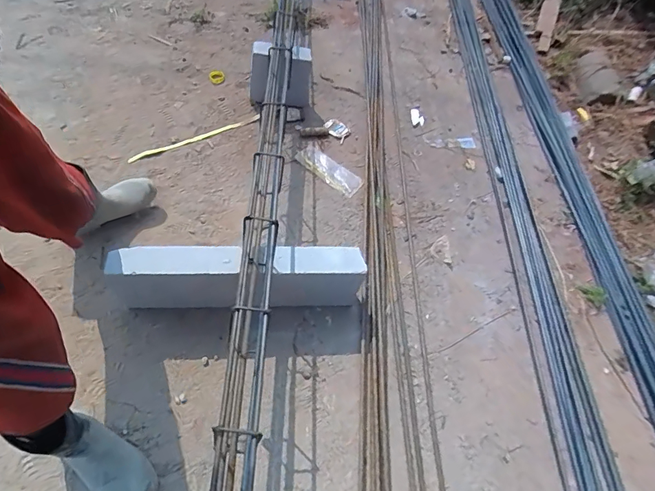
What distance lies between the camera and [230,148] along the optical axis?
4.607 ft

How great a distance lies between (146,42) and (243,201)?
2.916 feet

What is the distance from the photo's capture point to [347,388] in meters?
1.06

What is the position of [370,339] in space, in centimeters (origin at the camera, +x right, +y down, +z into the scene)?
(11.0, 24.7, 108.5)

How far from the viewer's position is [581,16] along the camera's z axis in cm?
202.6

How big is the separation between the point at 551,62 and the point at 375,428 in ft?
5.89

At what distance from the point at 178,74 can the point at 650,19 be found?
1966 mm

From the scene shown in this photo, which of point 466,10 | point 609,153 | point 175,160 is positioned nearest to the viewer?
point 175,160

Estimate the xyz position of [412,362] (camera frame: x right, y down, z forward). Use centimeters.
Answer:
(21.3, 30.0, 106.3)

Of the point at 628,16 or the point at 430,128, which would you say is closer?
the point at 430,128

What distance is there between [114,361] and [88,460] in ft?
0.75

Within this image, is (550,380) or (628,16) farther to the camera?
(628,16)

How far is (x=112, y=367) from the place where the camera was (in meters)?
1.00

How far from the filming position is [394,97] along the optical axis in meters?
1.67

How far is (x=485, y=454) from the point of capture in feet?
3.19

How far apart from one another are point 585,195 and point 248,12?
1584mm

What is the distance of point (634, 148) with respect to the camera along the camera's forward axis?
5.363 feet

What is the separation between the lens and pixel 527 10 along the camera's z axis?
6.937 feet

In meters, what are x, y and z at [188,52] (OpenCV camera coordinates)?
(-0.566, -0.784, 1.609)

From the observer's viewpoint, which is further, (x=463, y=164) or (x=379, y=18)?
(x=379, y=18)

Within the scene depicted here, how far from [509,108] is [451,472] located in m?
1.42

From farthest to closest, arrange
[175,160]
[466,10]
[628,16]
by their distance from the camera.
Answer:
1. [466,10]
2. [628,16]
3. [175,160]

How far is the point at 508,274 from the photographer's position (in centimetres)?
127.8
